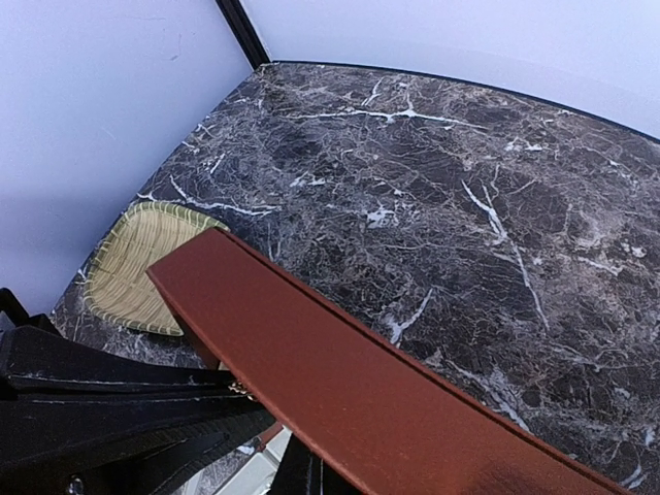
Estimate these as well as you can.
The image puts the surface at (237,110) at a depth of 55.2cm.
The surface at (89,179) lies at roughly 49.5cm from the camera.
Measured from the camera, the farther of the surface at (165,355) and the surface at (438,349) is the surface at (165,355).
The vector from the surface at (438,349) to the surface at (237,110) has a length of 48.3cm.
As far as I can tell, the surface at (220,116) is 56.4cm from the camera.
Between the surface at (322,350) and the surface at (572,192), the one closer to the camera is the surface at (322,350).
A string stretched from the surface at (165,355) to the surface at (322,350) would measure 33.0cm.
